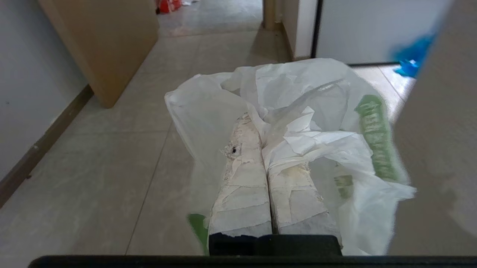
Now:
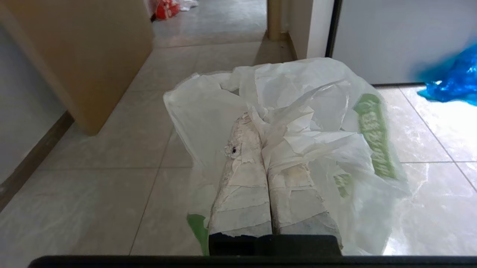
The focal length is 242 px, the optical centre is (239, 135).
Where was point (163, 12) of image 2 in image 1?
[166, 6]
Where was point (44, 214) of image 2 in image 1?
[72, 167]
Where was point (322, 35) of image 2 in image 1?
[309, 19]
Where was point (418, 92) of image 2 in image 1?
[394, 70]
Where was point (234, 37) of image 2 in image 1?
[233, 27]
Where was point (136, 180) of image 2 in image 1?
[149, 140]
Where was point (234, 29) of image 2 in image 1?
[233, 20]
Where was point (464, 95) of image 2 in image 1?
hidden
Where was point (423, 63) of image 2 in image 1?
[397, 44]
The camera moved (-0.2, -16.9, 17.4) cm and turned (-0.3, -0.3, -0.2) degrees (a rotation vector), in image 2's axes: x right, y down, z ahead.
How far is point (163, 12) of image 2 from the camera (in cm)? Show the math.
Match in image 1: (166, 6)
Lens distortion: small
Without the rotation = (166, 6) rotated by (0.3, 0.3, 0.2) degrees = (168, 4)
Disparity in y = 4 - 12 = -8 px, too small to triangulate
Depth by eye ≈ 239.8 cm
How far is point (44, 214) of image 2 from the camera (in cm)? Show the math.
Match in image 1: (72, 167)
Lens distortion: small
Without the rotation = (72, 167) rotated by (0.3, 0.3, 0.2) degrees = (74, 165)
Disparity in y = 165 - 214 = -49 px
Pixels from centre = 165 - 135 = 30 px
Depth = (focal length * move down - pixels from centre * move ahead) / disparity = (242 * (-16.9) - 30 * 17.4) / (-49) = (-4089.8 - 522) / (-49) = -4611.8 / (-49) = 94.1 cm
